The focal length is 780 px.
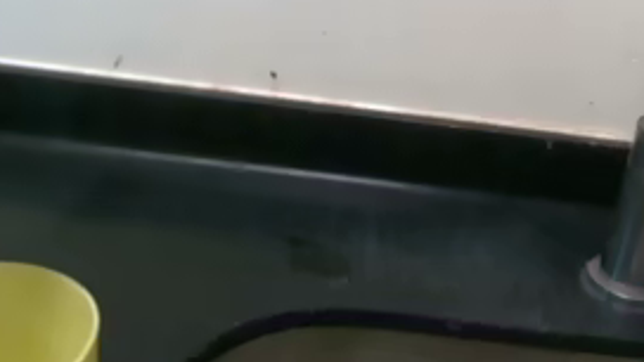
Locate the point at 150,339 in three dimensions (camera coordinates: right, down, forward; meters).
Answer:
(-0.077, 0.073, 0.368)

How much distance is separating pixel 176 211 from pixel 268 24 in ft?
0.426

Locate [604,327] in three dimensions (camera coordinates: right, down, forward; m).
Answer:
(0.145, 0.076, 0.383)

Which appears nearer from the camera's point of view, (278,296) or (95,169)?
(278,296)

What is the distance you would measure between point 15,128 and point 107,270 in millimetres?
169

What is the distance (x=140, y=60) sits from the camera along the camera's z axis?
51.9cm

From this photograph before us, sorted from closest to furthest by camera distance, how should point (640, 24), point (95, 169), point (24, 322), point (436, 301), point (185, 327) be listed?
point (24, 322) → point (185, 327) → point (436, 301) → point (640, 24) → point (95, 169)

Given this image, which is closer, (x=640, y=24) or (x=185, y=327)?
(x=185, y=327)

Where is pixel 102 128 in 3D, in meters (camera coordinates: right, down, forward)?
(-0.140, -0.034, 0.526)

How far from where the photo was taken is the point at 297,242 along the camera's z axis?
17.49 inches

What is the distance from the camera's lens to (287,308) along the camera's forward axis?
1.278 feet

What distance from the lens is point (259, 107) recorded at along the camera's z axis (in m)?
0.503

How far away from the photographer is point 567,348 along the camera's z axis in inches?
14.96

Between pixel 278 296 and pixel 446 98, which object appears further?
pixel 446 98

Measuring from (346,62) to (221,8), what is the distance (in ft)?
0.278

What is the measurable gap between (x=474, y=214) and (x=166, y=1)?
234mm

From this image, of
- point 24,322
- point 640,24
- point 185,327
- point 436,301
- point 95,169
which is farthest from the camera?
point 95,169

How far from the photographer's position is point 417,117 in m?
0.493

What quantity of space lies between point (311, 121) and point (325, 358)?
0.543 feet

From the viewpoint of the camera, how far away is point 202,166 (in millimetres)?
520

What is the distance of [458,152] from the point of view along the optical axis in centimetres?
49.3

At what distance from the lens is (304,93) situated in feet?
1.676

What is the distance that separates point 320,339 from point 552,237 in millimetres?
163
